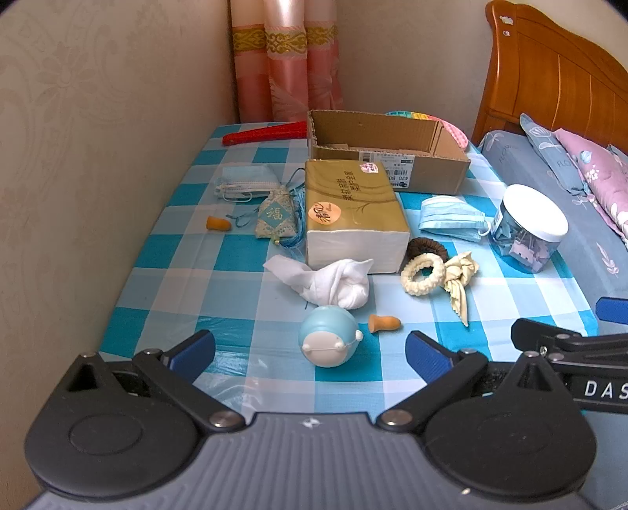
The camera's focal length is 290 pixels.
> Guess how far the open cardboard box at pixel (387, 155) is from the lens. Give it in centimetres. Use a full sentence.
In this image, the depth of the open cardboard box at pixel (387, 155) is roughly 35.1 centimetres.
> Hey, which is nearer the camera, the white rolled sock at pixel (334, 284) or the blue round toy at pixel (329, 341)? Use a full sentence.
Looking at the white rolled sock at pixel (334, 284) and the blue round toy at pixel (329, 341), the camera sits closer to the blue round toy.
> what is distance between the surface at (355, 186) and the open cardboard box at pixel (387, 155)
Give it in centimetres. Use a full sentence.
Taking depth into account, the surface at (355, 186) and the open cardboard box at pixel (387, 155) are 9.4 centimetres apart.
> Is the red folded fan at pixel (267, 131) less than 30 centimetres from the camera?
No
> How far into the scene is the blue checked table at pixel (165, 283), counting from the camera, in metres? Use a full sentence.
The estimated depth of the blue checked table at pixel (165, 283) from the camera is 0.290 metres.
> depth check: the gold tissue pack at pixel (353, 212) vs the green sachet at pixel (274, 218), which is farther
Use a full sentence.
Between the gold tissue pack at pixel (353, 212) and the green sachet at pixel (274, 218), the greater distance from the camera belongs to the green sachet.
